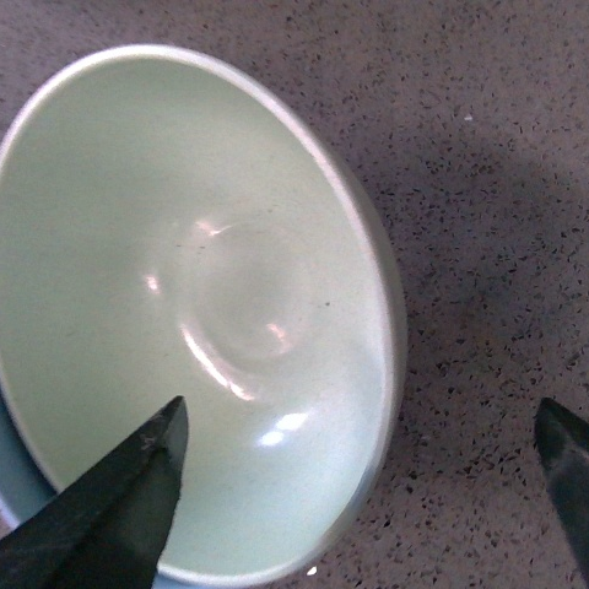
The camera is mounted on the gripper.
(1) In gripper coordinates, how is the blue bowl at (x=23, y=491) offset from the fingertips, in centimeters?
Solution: Move the gripper 9.3 centimeters to the left, 5.0 centimeters down and 1.9 centimeters forward.
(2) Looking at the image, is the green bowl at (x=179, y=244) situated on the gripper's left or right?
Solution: Easy: left.
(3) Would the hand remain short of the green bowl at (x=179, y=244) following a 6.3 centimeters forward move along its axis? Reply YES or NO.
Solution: YES
